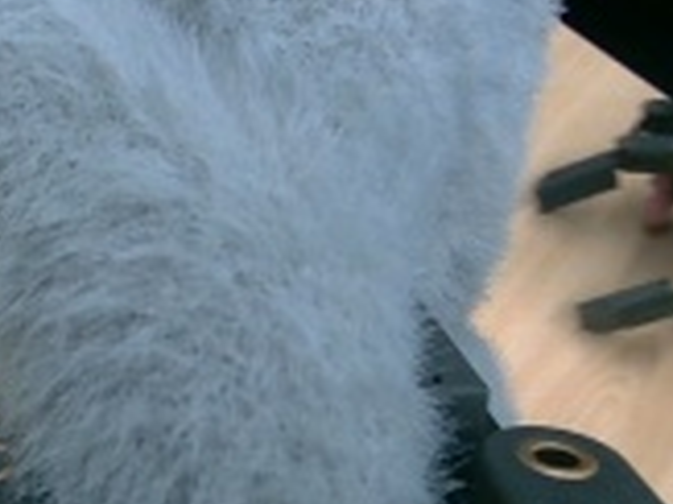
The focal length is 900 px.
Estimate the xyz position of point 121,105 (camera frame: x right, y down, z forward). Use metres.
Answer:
(-0.018, -0.012, 0.073)

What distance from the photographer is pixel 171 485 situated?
2.67 inches

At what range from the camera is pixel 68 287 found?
0.069 metres

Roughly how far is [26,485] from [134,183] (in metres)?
0.026

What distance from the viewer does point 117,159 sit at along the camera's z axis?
0.236ft

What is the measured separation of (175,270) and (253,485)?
0.018 metres

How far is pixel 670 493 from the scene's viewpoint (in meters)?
0.415

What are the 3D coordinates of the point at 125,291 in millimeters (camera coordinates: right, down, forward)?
(-17, 3, 70)

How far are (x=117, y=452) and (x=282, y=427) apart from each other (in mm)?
13

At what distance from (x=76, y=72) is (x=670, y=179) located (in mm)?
449

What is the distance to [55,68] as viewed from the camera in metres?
0.072

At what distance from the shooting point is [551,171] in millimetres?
482

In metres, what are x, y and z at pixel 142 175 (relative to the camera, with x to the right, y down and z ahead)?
(-0.016, -0.006, 0.072)

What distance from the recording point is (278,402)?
2.83 inches

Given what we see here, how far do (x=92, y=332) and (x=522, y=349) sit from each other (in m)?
0.382

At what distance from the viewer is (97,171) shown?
7.1 cm

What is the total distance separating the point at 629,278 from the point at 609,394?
0.256 ft

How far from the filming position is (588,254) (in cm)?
49.3
